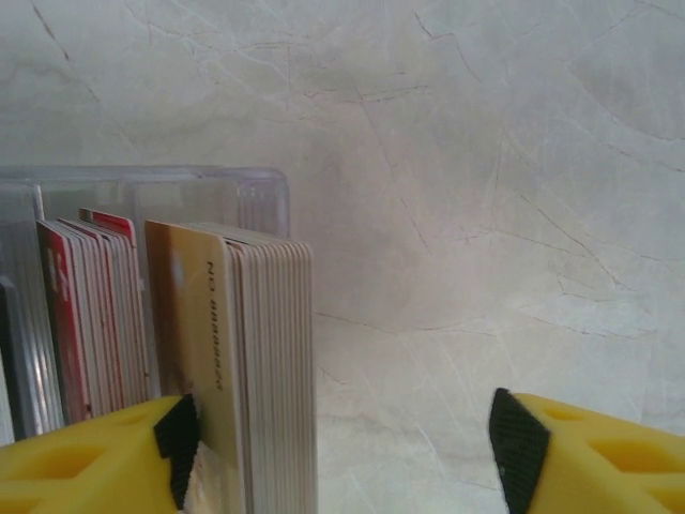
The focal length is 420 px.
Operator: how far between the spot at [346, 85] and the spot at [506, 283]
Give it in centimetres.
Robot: Roughly 9.5 cm.
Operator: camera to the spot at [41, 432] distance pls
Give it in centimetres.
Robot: Roughly 9.7 cm.
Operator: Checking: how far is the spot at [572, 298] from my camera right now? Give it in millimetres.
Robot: Roughly 166 mm.
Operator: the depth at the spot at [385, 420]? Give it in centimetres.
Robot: Roughly 16.8 cm.
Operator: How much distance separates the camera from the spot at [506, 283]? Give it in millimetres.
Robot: Roughly 162 mm.
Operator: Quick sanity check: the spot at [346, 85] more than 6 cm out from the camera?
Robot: Yes.
